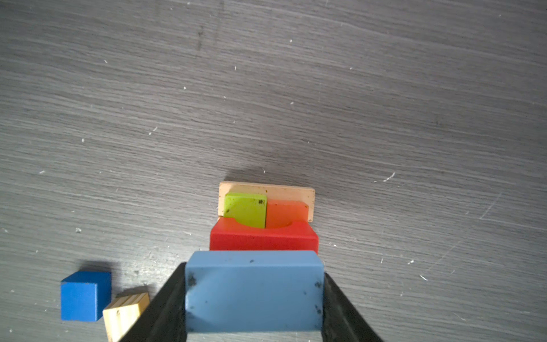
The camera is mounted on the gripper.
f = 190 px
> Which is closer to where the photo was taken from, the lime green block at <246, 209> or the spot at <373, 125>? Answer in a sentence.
Comparing the lime green block at <246, 209> with the spot at <373, 125>, the nearer to the camera is the lime green block at <246, 209>.
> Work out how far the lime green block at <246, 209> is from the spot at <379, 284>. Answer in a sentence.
distance from the lime green block at <246, 209> to the spot at <379, 284> is roughly 13.7 cm
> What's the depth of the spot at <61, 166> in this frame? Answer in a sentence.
The spot at <61, 166> lies at roughly 16.2 cm from the camera.
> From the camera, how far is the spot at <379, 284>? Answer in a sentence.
The spot at <379, 284> appears at a camera distance of 16.8 cm.
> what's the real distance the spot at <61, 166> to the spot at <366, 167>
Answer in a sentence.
As the crow flies, the spot at <61, 166> to the spot at <366, 167> is 25.7 cm.
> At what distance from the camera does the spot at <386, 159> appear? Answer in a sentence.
The z-distance from the camera to the spot at <386, 159> is 16.1 cm.
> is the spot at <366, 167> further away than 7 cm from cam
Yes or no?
Yes
